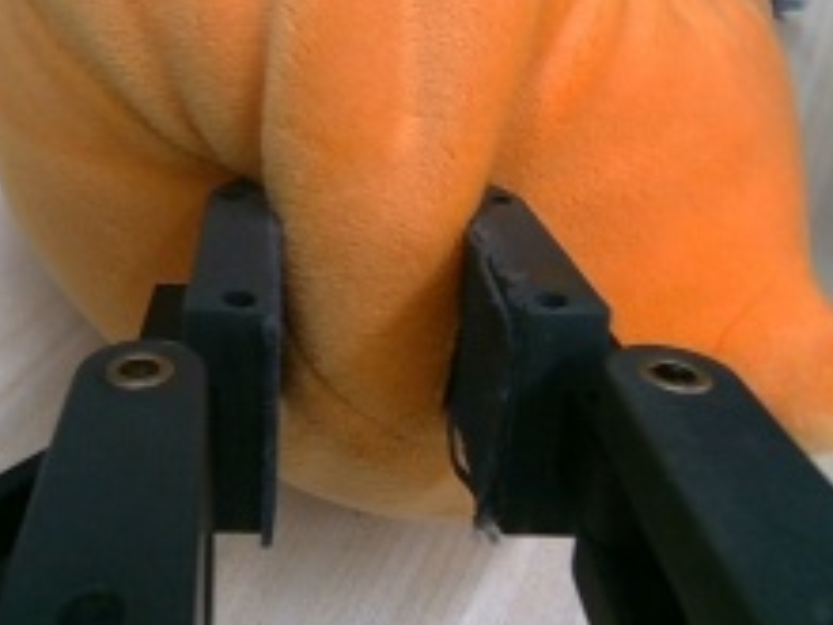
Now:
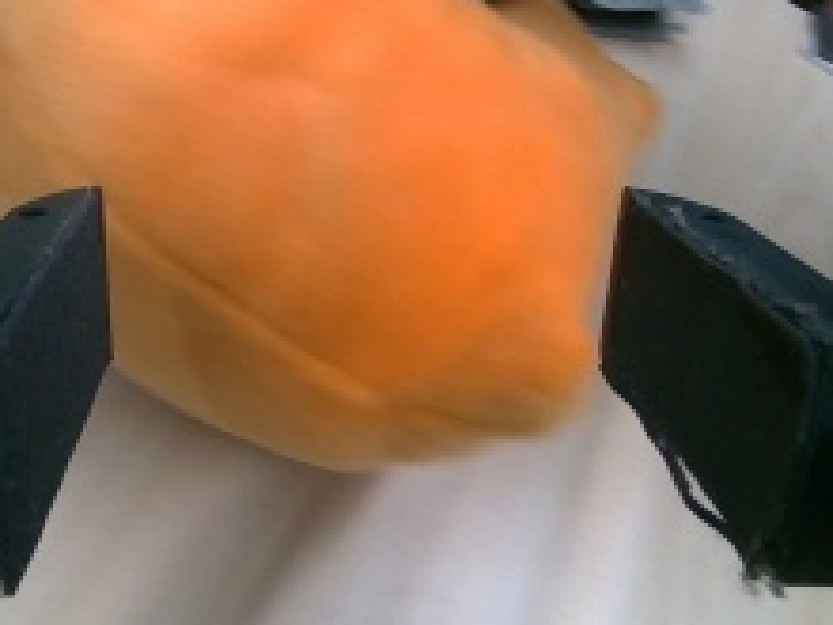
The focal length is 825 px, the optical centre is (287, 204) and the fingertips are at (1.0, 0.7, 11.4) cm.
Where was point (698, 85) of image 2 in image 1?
[814, 68]
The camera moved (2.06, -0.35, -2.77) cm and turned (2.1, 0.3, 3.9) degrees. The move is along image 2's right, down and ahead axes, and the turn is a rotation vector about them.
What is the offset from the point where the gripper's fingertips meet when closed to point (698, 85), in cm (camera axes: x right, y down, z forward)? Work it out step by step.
Match in image 1: (814, 68)
Lens distortion: small
Corrected for the turn = (814, 68) rotated by (-2.1, -0.3, -3.9) degrees = (795, 64)
Disparity in x = 795 − 698 = 97 px
Pixels from centre = 795 − 287 = 508 px
Depth = (focal length × move right − pixels from centre × move ahead) / disparity = (825 × 2.06 − 508 × (-2.77)) / 97 = (1699.5 − (-1407.16)) / 97 = 3106.66 / 97 = 32.0 cm
Right of the camera = (x − centre x) × depth / focal length = (698 − 287) × 32.0 / 825 = 15.9 cm
Down from the camera = (y − centre y) × depth / focal length = (85 − 204) × 32.0 / 825 = -4.6 cm
From the fingertips = (right, down, depth) − fingertips = (15.9, -4.6, 32.0) − (1.0, 0.7, 11.4) = (14.9, -5.3, 20.6) cm
Between the fingers? no
